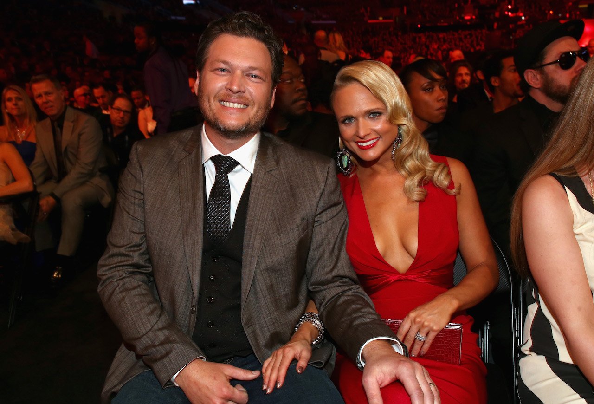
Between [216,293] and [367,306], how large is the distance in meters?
0.50

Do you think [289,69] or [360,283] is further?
[289,69]

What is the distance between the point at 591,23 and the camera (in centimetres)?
1079

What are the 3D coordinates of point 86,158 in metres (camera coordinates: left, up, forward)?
(1.86, 0.39, 4.62)

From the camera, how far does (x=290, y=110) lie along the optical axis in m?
3.50

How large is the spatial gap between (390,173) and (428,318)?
0.72m

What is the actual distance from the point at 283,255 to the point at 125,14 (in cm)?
1883

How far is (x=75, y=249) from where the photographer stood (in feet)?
14.5

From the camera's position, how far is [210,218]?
1.76 m

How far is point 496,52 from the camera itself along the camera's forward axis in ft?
16.3

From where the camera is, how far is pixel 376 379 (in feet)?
4.74

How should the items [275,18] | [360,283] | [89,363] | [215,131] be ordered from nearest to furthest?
[215,131]
[360,283]
[89,363]
[275,18]

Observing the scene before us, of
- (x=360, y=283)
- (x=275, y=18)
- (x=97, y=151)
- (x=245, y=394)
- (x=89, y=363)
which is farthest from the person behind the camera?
(x=275, y=18)

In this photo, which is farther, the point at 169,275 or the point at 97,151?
the point at 97,151

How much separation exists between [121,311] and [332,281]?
0.70m

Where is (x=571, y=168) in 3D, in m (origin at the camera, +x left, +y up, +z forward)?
(-0.84, 0.10, 1.59)

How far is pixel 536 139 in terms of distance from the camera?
2.96m

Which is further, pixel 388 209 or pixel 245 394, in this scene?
pixel 388 209

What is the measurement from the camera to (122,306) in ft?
5.49

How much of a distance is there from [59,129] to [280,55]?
134 inches

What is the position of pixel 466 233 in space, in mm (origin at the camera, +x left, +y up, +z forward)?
(-701, -130, 2170)

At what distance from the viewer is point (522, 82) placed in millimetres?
3307

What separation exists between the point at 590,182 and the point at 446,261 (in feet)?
2.28
